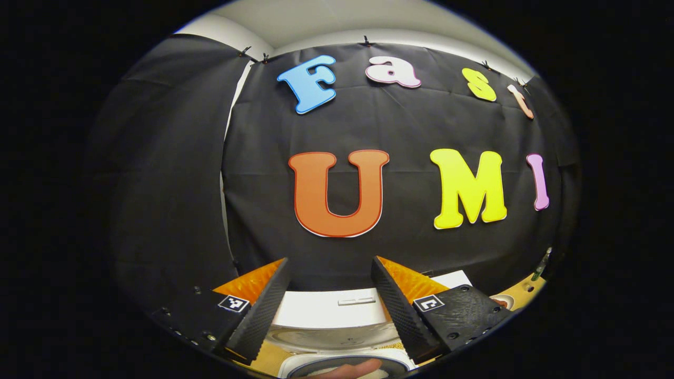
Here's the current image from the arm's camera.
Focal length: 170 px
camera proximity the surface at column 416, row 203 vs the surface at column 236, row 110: the surface at column 416, row 203
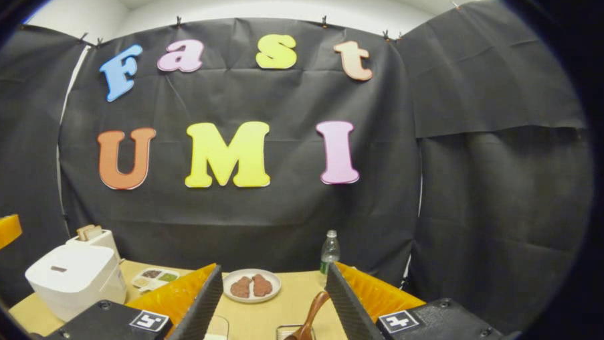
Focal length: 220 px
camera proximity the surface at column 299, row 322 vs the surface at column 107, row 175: the surface at column 299, row 322
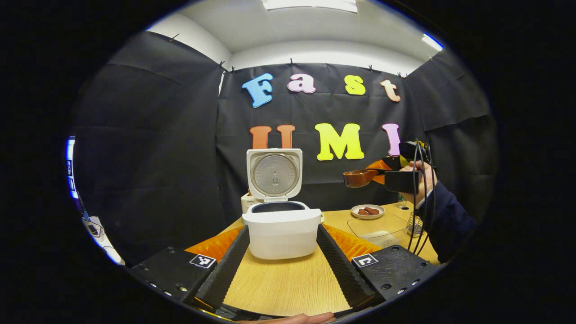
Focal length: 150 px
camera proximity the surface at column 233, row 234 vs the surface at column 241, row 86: the surface at column 233, row 234
